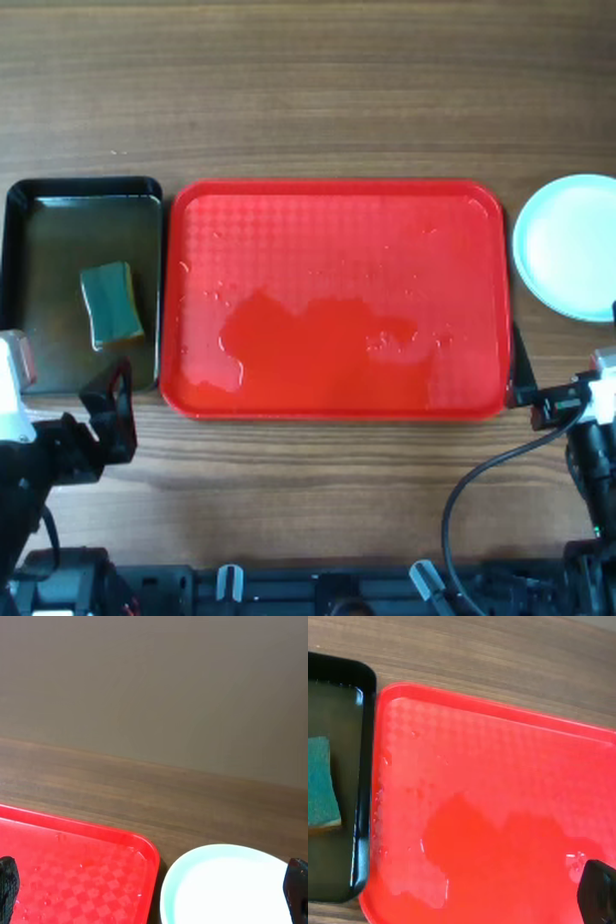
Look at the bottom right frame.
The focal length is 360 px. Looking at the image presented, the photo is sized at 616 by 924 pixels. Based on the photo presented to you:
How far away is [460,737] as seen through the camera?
1.509 ft

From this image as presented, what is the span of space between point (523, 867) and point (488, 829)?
0.178ft

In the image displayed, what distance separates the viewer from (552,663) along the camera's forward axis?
24.65 inches

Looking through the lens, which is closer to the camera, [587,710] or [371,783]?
[371,783]

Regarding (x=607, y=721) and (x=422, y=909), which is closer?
(x=422, y=909)

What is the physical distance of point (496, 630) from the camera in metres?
0.608

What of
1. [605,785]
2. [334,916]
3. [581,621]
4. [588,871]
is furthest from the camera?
[581,621]

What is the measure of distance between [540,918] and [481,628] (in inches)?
17.31

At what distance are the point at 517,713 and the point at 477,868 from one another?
22.6 centimetres

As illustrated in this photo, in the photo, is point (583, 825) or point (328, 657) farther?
point (583, 825)

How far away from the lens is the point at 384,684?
1.489 feet

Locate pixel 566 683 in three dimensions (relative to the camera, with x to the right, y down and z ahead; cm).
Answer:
(16.8, -14.3, 61.4)

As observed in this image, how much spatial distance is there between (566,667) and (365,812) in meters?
0.455

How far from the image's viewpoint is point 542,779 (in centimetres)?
48.4

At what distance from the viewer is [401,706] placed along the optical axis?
1.455 feet

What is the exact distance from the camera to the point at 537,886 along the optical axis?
40.8 centimetres

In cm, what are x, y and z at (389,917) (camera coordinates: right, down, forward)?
(-6.7, 13.5, 32.6)

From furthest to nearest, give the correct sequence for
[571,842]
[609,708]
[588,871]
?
[609,708]
[571,842]
[588,871]

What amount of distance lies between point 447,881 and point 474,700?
238 mm

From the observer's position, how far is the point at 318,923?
299 mm

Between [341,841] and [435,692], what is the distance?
0.750 feet

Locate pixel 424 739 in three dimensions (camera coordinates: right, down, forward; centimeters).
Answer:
(-4.7, -3.8, 43.5)

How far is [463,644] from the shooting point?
0.558 m
